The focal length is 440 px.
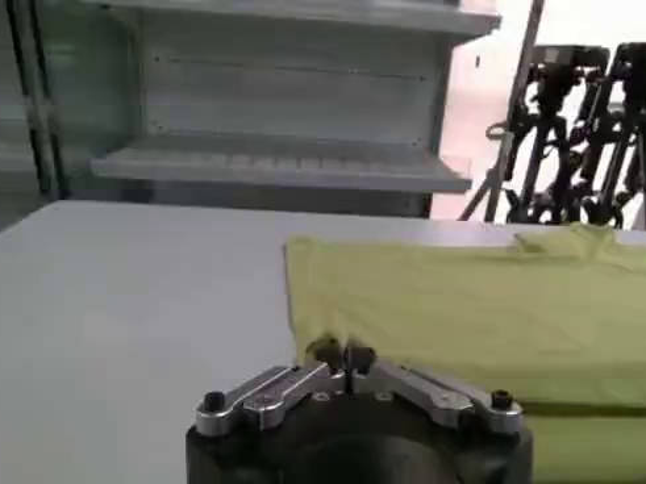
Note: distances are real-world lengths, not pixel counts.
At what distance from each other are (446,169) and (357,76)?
40.8 cm

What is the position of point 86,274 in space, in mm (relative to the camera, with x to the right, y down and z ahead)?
(-214, 29, 387)

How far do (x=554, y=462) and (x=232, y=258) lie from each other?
316mm

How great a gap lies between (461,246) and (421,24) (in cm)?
64.5

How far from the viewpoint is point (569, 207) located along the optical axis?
1263mm

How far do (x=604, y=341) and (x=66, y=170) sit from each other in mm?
983

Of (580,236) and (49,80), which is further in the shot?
(49,80)

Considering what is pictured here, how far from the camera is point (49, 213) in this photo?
513 millimetres

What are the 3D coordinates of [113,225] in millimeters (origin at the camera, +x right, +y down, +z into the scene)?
(-240, -19, 494)

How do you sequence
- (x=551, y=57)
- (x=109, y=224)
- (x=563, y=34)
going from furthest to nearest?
1. (x=563, y=34)
2. (x=551, y=57)
3. (x=109, y=224)

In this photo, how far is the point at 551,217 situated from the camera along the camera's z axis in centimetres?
120.6

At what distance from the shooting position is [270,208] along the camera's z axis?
139.7 cm

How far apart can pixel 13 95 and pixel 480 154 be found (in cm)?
145.1

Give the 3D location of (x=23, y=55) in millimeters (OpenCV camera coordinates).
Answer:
(-562, -348, 804)

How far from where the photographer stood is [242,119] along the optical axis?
132.8cm

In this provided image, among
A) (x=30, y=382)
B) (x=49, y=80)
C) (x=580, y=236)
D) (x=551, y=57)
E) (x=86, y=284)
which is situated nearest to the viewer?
(x=30, y=382)

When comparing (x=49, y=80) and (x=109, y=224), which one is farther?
(x=49, y=80)

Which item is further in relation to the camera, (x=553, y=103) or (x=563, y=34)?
(x=563, y=34)

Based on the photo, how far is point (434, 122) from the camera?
4.490ft

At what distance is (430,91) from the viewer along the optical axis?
4.404 feet

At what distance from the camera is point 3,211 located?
1.36m

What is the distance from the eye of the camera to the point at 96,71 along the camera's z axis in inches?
40.76

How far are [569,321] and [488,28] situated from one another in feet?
2.67
